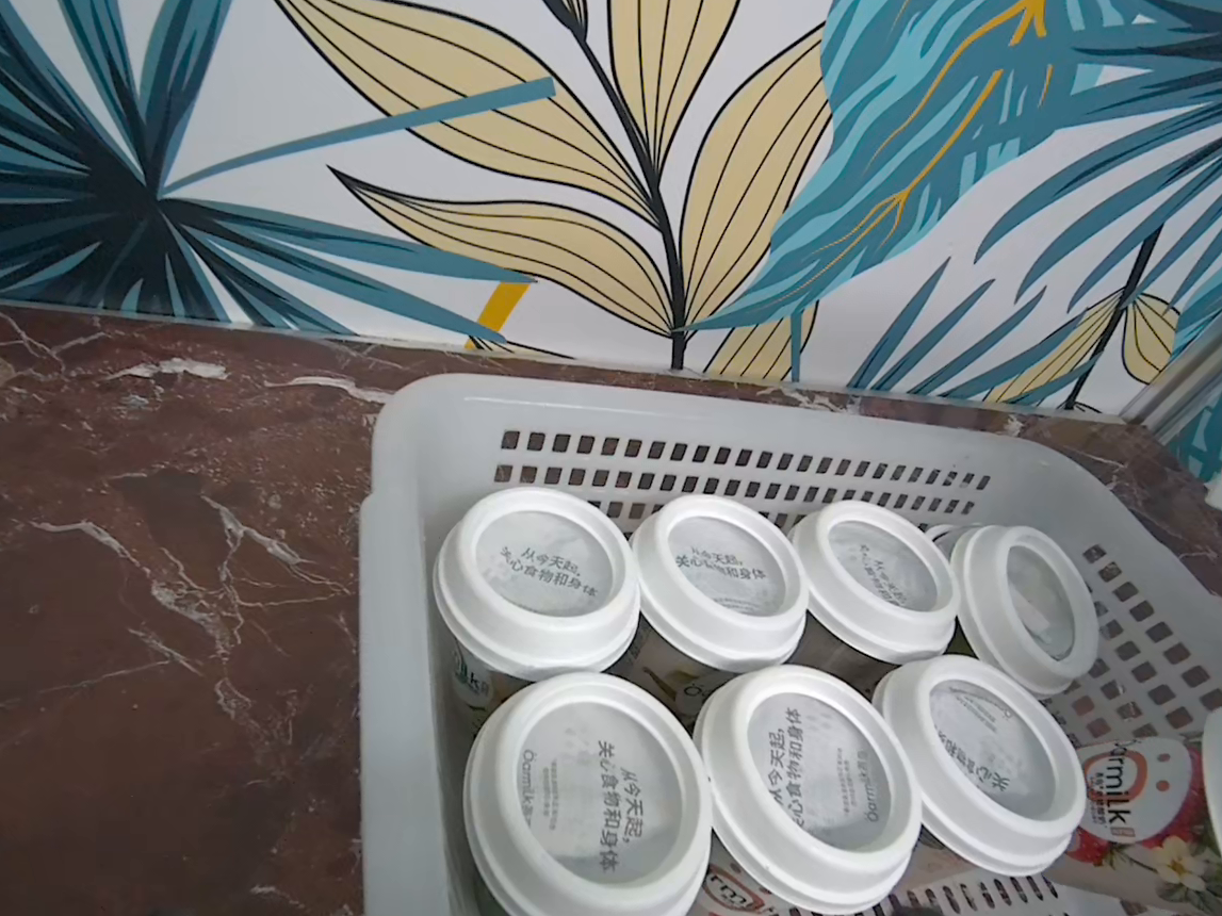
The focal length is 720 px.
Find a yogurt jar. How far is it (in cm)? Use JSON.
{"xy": [585, 790], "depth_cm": 20.8}
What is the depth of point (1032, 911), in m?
0.30
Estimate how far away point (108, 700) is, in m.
0.26
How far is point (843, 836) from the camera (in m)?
0.22
